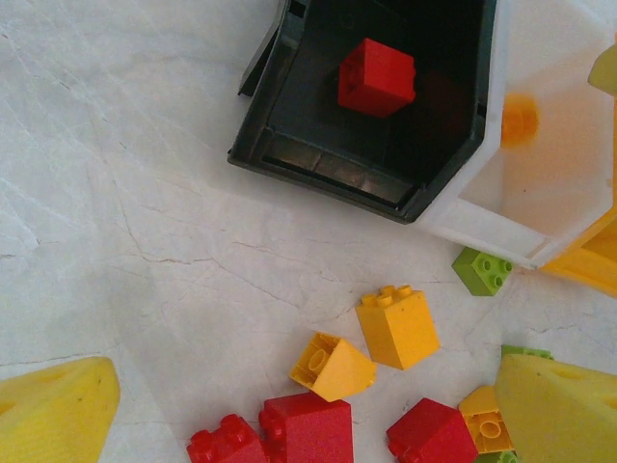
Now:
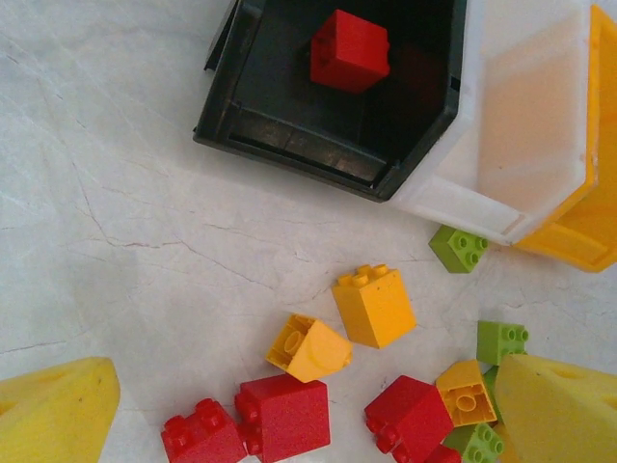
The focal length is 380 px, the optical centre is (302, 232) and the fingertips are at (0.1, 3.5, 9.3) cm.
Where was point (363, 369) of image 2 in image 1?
[387, 391]
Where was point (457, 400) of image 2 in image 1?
[481, 426]
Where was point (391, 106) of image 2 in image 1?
[417, 130]
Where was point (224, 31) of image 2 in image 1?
[260, 60]
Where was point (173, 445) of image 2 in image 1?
[200, 460]
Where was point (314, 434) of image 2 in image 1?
[338, 455]
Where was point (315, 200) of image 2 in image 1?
[341, 220]
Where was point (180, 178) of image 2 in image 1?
[213, 198]
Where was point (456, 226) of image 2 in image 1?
[480, 248]
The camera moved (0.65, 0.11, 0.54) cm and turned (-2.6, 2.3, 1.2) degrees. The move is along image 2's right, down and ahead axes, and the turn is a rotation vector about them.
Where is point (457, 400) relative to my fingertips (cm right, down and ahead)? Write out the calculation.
Match in image 1: (481, 426)
Lens distortion: small
Corrected for the turn = (481, 426) rotated by (2.6, -2.3, -1.2) degrees = (463, 398)
Shift in x = 463 − 457 = 6 px, too small to triangulate
Estimated depth ≈ 26.5 cm
Right of the camera ≈ 10.9 cm
Down from the camera ≈ 11.9 cm
From the fingertips = (right, down, depth) − fingertips = (10.9, 11.9, 26.5) − (0.1, 3.5, 9.3) = (10.8, 8.4, 17.2) cm
Between the fingers? no
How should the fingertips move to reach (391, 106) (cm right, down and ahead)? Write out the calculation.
Match in image 1: (417, 130)
Lens distortion: small
Corrected for the turn = (417, 130) rotated by (2.6, -2.3, -1.2) degrees = (400, 110)
Shift in x = 400 − 391 = 9 px, too small to triangulate
Estimated depth ≈ 23.5 cm
Right of the camera = (x − centre x) × depth / focal length = (391 − 302) × 23.5 / 380 = 5.5 cm
Down from the camera = (y − centre y) × depth / focal length = (106 − 232) × 23.5 / 380 = -7.8 cm
From the fingertips = (right, down, depth) − fingertips = (5.5, -7.8, 23.5) − (0.1, 3.5, 9.3) = (5.4, -11.3, 14.2) cm
Between the fingers? no
